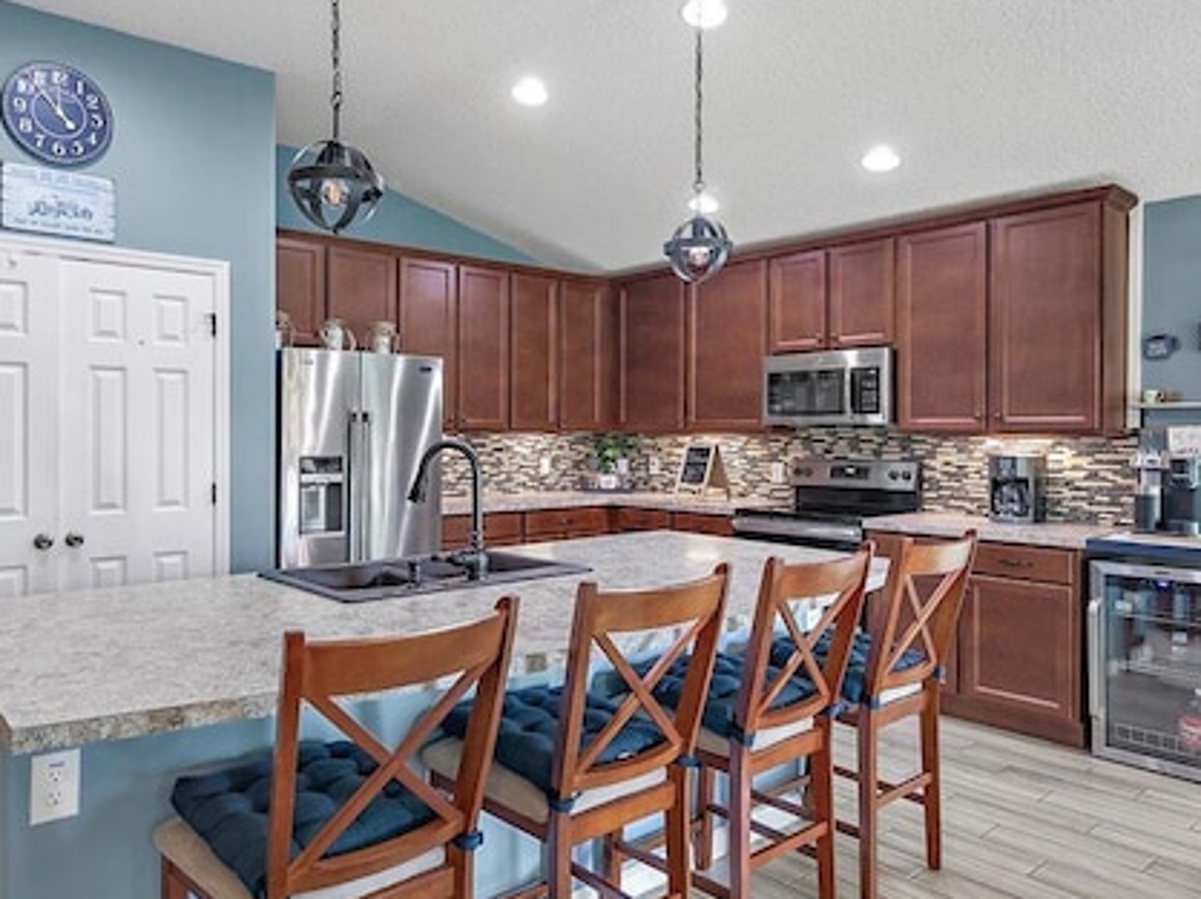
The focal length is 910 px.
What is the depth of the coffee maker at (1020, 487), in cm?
448.0
